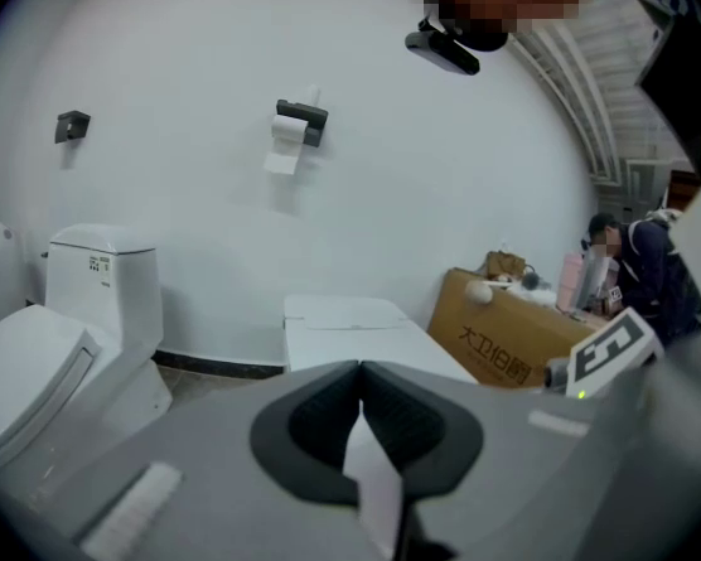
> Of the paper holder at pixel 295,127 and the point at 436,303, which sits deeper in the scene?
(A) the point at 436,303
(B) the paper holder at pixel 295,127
A
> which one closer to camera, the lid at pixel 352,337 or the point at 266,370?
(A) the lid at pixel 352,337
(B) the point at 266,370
A
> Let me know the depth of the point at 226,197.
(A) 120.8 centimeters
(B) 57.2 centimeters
B
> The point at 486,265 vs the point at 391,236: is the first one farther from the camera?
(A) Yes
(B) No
A
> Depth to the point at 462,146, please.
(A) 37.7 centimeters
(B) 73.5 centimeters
B
